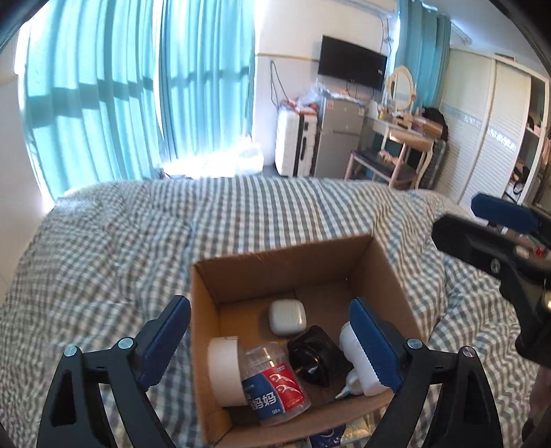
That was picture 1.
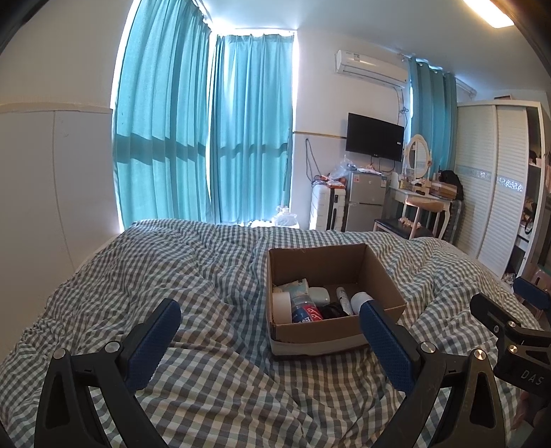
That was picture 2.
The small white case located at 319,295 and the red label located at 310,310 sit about 9.1 cm from each other.
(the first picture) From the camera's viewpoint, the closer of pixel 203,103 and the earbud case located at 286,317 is the earbud case located at 286,317.
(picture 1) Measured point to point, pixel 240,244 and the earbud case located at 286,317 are 15.9 cm apart.
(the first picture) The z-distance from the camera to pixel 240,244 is 37.4 cm.
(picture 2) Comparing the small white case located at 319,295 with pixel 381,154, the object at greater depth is pixel 381,154.
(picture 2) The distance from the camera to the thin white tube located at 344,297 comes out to 39.1 cm.
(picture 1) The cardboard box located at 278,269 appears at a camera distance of 25.7 cm.
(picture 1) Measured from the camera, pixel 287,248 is 23.6 cm away.
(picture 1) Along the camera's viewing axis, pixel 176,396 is 18.2 cm out.
